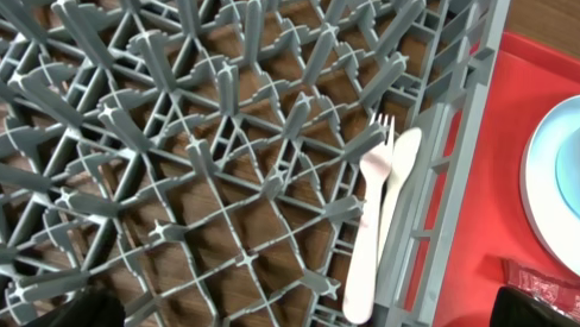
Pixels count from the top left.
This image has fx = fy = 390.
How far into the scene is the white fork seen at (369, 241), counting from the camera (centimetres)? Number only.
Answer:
28.3
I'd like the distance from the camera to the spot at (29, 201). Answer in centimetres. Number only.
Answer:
28.3
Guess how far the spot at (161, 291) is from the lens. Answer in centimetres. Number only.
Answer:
29.5
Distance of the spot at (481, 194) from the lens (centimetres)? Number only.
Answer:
34.7
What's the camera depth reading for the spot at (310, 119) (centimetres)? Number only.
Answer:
33.1
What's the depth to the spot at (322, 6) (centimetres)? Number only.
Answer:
35.6
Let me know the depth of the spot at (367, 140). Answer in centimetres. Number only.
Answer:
27.0
